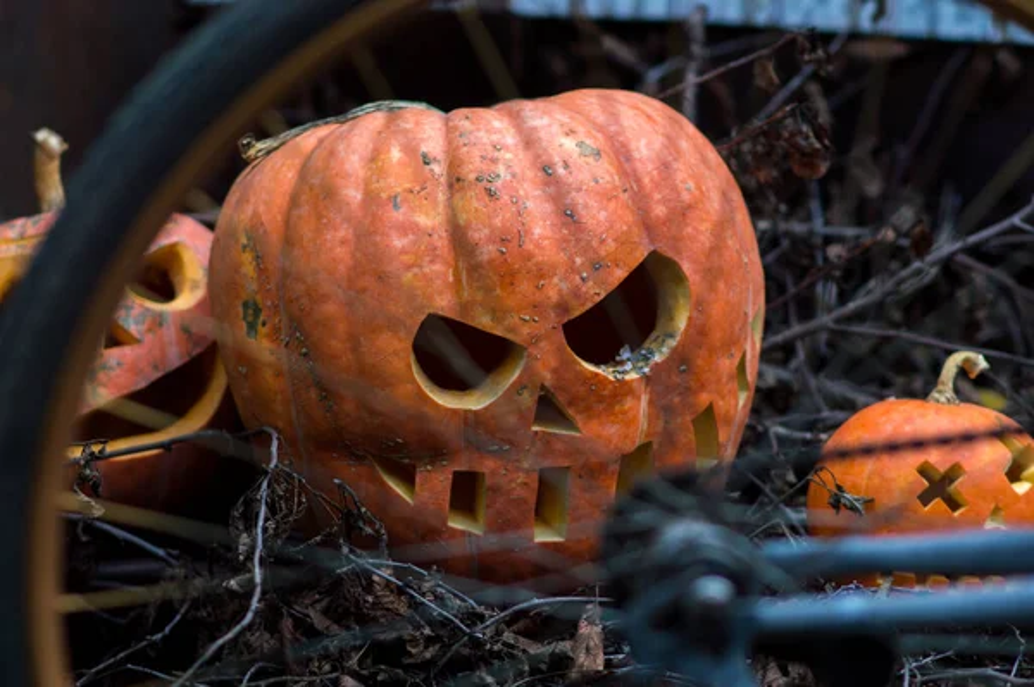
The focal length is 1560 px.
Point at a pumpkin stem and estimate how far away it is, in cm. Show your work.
Pixel: (280, 140)
Opposite edges: (240, 150), (438, 109)
Span in pixels = √((438 - 240)² + (150 - 109)²) = 202 px
Physical span ≈ 13.3 cm
Distance from the camera = focal length · physical span / span in pixels = 1560 · 13.3 / 202 = 102.7 cm
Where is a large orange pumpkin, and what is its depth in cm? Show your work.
Pixel: (492, 317)
Opposite edges: (212, 307), (760, 317)
Span in pixels = √((760 - 212)² + (317 - 307)²) = 548 px
Physical span ≈ 32.5 cm
Distance from the camera = focal length · physical span / span in pixels = 1560 · 32.5 / 548 = 92.5 cm
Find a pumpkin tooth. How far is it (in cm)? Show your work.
Pixel: (552, 505)
Opposite edges: (548, 539), (555, 469)
Span in pixels = √((555 - 548)² + (539 - 469)²) = 70 px
Physical span ≈ 4.3 cm
Distance from the camera = focal length · physical span / span in pixels = 1560 · 4.3 / 70 = 95.8 cm
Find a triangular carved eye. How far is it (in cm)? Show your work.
Pixel: (633, 321)
Opposite edges: (586, 364), (685, 274)
Span in pixels = √((685 - 586)² + (364 - 274)²) = 134 px
Physical span ≈ 8.4 cm
Distance from the camera = focal length · physical span / span in pixels = 1560 · 8.4 / 134 = 97.8 cm
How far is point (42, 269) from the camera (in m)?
0.635
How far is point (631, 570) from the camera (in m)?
0.676
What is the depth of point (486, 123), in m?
0.936
